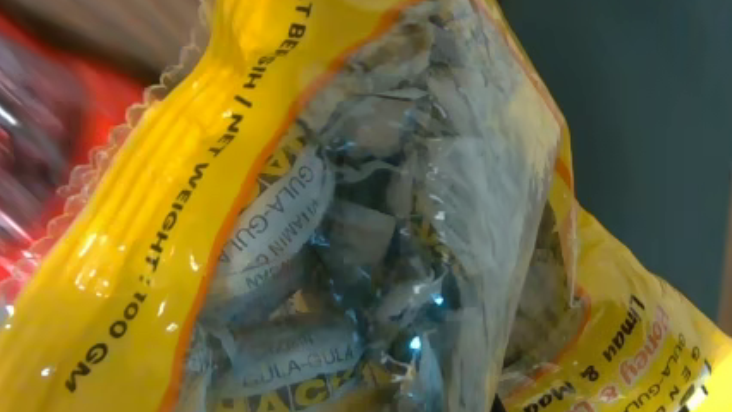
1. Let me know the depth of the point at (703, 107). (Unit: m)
0.315
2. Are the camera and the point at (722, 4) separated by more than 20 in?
no
